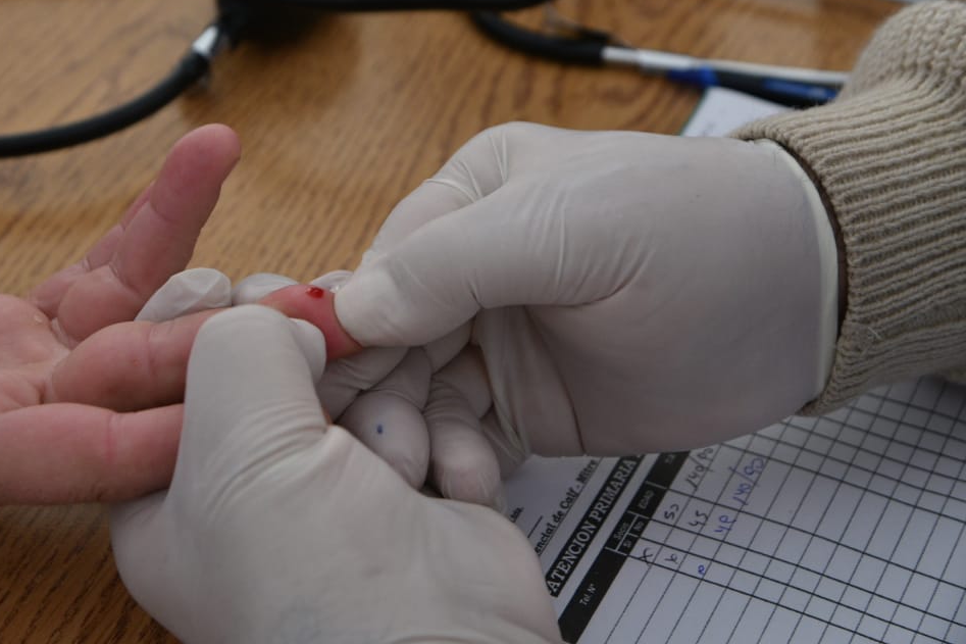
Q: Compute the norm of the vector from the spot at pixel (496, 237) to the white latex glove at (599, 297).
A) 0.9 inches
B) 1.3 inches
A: B) 1.3 inches
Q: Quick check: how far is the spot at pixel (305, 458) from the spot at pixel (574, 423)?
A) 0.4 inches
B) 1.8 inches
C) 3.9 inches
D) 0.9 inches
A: C) 3.9 inches
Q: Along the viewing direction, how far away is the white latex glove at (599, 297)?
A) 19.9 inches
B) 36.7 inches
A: A) 19.9 inches
